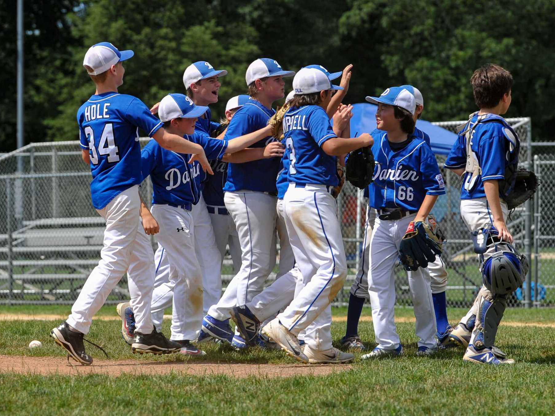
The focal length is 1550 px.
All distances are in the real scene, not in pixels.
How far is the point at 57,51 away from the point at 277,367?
4861cm

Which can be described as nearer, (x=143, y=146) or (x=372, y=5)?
(x=143, y=146)

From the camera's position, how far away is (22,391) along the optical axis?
8.81 meters

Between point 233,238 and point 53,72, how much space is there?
139 feet

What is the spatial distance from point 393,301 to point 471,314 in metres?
0.66

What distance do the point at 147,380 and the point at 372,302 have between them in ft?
8.61

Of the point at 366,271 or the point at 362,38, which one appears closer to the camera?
the point at 366,271

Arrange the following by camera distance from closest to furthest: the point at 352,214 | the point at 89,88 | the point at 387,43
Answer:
the point at 352,214, the point at 89,88, the point at 387,43

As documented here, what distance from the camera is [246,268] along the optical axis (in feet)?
41.1

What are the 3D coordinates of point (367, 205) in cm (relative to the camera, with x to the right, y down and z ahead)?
(73, -2, 1258)

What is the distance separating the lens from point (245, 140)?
11659mm

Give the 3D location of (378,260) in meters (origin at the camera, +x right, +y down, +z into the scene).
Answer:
(0.76, 0.39, 11.56)

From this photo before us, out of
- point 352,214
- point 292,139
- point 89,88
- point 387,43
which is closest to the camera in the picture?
point 292,139

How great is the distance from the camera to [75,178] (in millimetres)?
25214

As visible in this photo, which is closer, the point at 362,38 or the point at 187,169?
the point at 187,169

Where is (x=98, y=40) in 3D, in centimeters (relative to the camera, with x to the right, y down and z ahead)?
(-560, -524, 4861)

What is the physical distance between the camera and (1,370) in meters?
10.2

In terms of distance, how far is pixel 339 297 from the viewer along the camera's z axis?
21.8 m

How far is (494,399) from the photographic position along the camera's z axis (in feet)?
27.6

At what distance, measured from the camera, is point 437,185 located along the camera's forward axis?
443 inches

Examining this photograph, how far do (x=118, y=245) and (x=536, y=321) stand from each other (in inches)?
328

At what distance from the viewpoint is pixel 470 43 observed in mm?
49578

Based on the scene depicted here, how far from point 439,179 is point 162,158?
2244 mm
